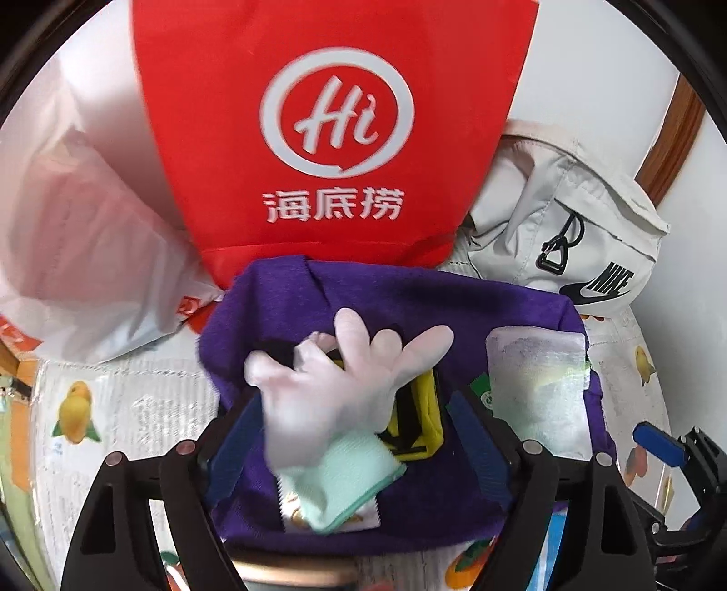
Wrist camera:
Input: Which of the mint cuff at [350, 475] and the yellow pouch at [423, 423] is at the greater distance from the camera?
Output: the yellow pouch
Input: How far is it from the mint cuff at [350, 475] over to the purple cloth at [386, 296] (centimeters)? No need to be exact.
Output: 15 cm
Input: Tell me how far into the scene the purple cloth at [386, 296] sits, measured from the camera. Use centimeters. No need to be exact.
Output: 24 cm
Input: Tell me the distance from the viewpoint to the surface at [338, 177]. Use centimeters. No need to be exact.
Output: 16 cm
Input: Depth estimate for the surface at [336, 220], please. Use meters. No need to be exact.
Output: 0.20 m
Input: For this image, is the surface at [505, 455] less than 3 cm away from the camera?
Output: nope
